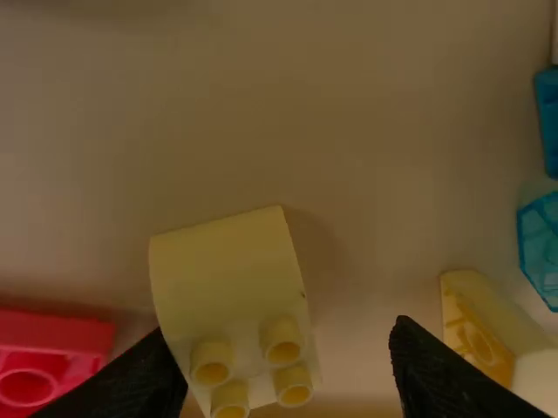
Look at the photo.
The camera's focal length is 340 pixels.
Find the distance between the red block at x=52, y=353 and the camera. Answer in inches.
3.0 inches.
Find the distance between pixel x=121, y=42 and the camera. Answer in inches.
2.4 inches.
Find the distance between the pale yellow sloped block at x=228, y=288 and the camera. Answer in inches.
2.8 inches.
Find the distance between pixel x=29, y=399 and the camera. Answer in inches.
3.2 inches.
Find the distance between pixel x=535, y=161 and the camera. Answer in inches.
3.7 inches.
Find the distance between pixel x=407, y=46 and the camera. Answer in inches.
2.8 inches.
Need depth of pixel x=289, y=313 from the camera. Answer in inches.
2.9 inches.
